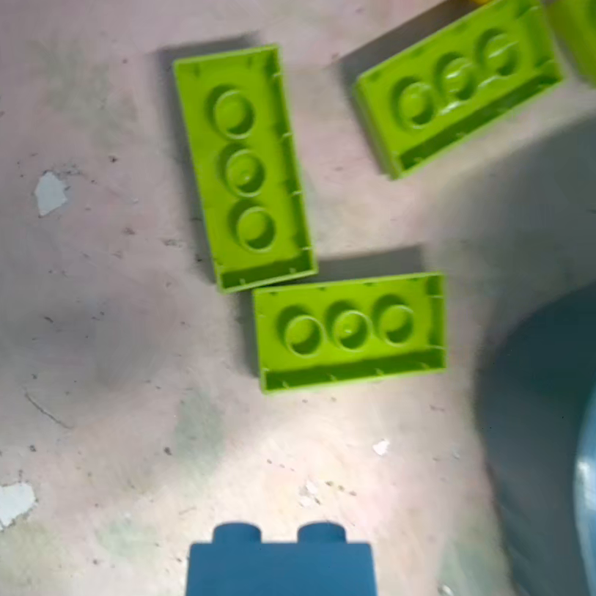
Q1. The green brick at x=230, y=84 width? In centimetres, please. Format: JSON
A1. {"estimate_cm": 3.1}

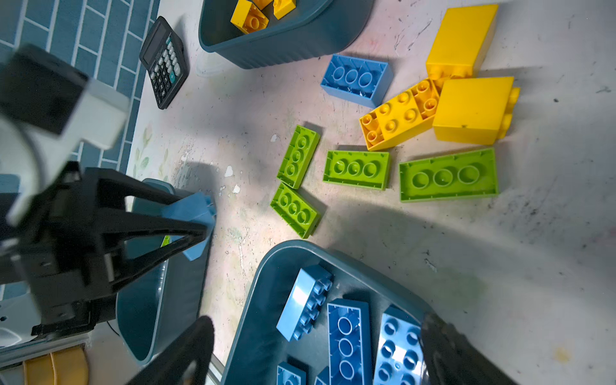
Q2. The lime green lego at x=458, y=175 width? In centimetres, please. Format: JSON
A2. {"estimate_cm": 3.1}

